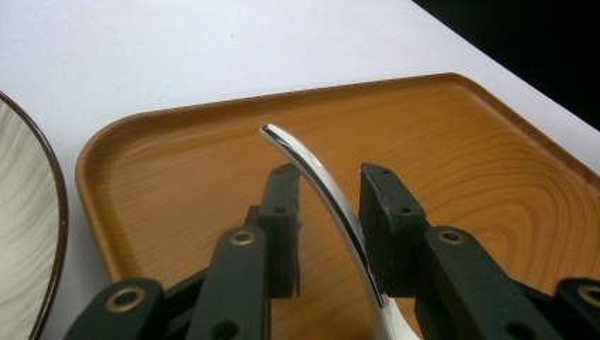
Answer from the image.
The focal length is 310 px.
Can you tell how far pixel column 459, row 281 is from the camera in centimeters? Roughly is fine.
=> 5 cm.
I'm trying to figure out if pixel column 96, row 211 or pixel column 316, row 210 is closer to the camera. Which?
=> Pixel column 96, row 211.
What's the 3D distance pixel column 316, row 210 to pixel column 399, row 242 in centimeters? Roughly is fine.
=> 8 cm.
